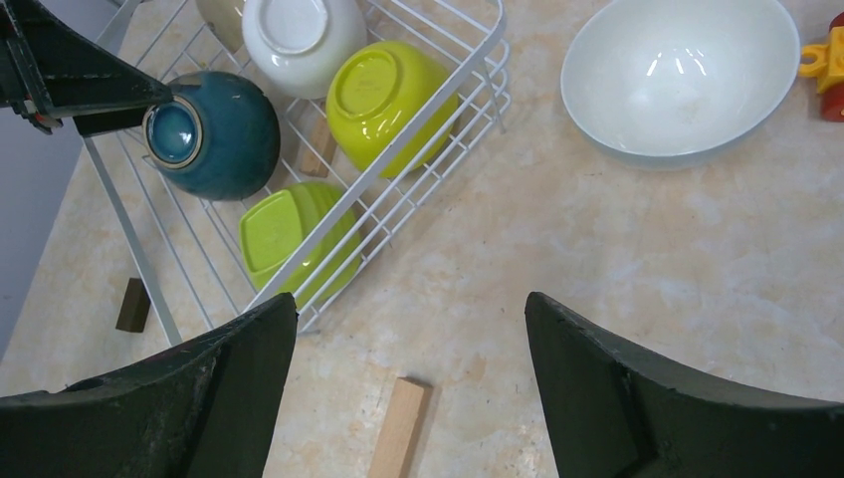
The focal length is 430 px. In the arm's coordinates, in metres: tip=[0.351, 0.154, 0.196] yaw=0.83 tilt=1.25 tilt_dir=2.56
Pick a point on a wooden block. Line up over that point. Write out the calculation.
Wooden block: at (411, 392)
Where the gripper would land: (524, 350)
Error right in the picture ≈ -0.083 m
Error up in the picture ≈ -0.028 m
Picture right, in the arm's axes = (cos(yaw), sin(yaw)) = (cos(0.83), sin(0.83)) = (0.675, 0.738)
Picture up, in the arm's axes = (-sin(yaw), cos(yaw)) = (-0.738, 0.675)
Move = error right * picture right + error up * picture up = -0.083 * (0.675, 0.738) + (-0.028) * (-0.738, 0.675) = (-0.035, -0.080) m
New position = tip + move = (0.351, 0.154) + (-0.035, -0.080) = (0.316, 0.074) m
Distance to move = sqrt((-0.035)^2 + (-0.080)^2) = 0.087 m
Already lined up (within 0.02 m)? 0.087 >= 0.02, so no
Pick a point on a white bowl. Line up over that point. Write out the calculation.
White bowl: at (678, 75)
Where the gripper would land: (524, 350)
Error right in the picture ≈ 0.124 m
Error up in the picture ≈ 0.170 m
Picture right, in the arm's axes = (cos(yaw), sin(yaw)) = (cos(0.83), sin(0.83)) = (0.675, 0.738)
Picture up, in the arm's axes = (-sin(yaw), cos(yaw)) = (-0.738, 0.675)
Move = error right * picture right + error up * picture up = 0.124 * (0.675, 0.738) + 0.170 * (-0.738, 0.675) = (-0.042, 0.206) m
New position = tip + move = (0.351, 0.154) + (-0.042, 0.206) = (0.309, 0.360) m
Distance to move = sqrt((-0.042)^2 + 0.206^2) = 0.210 m
Already lined up (within 0.02 m)? 0.210 >= 0.02, so no
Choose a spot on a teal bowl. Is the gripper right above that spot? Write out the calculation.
Teal bowl: at (212, 136)
Where the gripper would land: (524, 350)
Error right in the picture ≈ -0.221 m
Error up in the picture ≈ 0.171 m
Picture right, in the arm's axes = (cos(yaw), sin(yaw)) = (cos(0.83), sin(0.83)) = (0.675, 0.738)
Picture up, in the arm's axes = (-sin(yaw), cos(yaw)) = (-0.738, 0.675)
Move = error right * picture right + error up * picture up = -0.221 * (0.675, 0.738) + 0.171 * (-0.738, 0.675) = (-0.275, -0.048) m
New position = tip + move = (0.351, 0.154) + (-0.275, -0.048) = (0.076, 0.106) m
Distance to move = sqrt((-0.275)^2 + (-0.048)^2) = 0.279 m
Lined up (within 0.02 m)? 0.279 >= 0.02, so no
